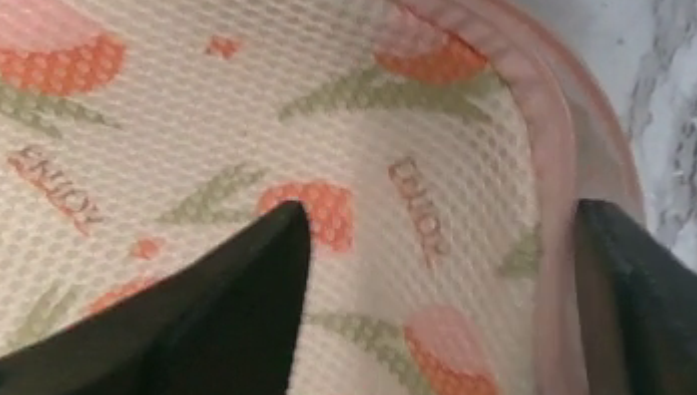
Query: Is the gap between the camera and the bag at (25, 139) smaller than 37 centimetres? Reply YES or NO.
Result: YES
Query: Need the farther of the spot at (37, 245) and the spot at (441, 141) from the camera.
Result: the spot at (37, 245)
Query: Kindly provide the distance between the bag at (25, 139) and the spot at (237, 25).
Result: approx. 4.9 centimetres
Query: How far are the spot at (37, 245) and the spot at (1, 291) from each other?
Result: approx. 1.2 centimetres
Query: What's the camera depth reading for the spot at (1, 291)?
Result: approx. 18.4 centimetres
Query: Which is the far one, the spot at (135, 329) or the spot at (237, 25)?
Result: the spot at (237, 25)
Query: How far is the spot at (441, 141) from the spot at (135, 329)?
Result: approx. 7.3 centimetres
